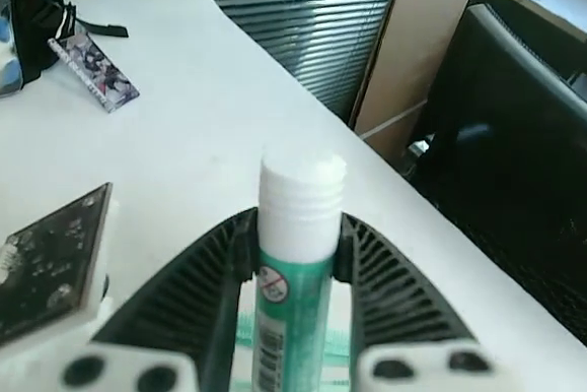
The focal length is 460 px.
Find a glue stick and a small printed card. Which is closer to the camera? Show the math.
Glue stick: pixel (301, 185), depth: about 11.5 cm
Small printed card: pixel (78, 50), depth: about 51.7 cm
Compare the depths: 11.5 < 51.7
Closer: glue stick
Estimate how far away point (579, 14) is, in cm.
140.7
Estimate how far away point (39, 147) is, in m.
0.451
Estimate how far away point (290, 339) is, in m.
0.131
